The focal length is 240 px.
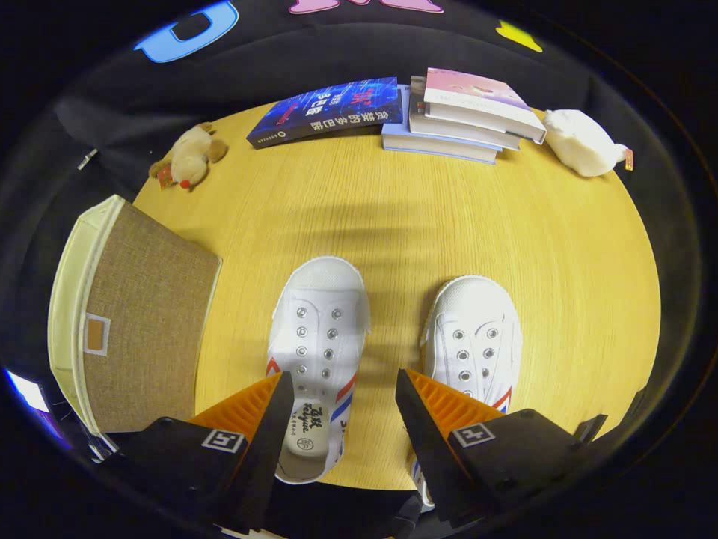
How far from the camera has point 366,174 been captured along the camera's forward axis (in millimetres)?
302

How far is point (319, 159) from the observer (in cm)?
33.3

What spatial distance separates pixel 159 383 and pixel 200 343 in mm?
89

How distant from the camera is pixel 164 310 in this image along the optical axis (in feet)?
0.64

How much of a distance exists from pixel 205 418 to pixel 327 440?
0.12 metres

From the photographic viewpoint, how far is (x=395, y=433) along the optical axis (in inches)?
7.19

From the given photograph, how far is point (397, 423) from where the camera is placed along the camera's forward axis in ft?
0.61

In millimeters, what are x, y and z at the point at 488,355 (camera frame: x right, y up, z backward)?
(99, -73, -156)

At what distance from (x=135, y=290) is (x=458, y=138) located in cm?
42.5

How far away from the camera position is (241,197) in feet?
1.10

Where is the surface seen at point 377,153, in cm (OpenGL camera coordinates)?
(2.9, 19.2, -31.7)

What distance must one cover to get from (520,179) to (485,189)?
6.9 cm

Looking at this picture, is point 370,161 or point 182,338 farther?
point 370,161

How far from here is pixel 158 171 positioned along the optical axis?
31.9 cm

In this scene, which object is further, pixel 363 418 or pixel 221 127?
pixel 221 127

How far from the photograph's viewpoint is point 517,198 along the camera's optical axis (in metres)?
0.25

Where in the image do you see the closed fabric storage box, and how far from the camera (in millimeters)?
(147, 322), 170 millimeters
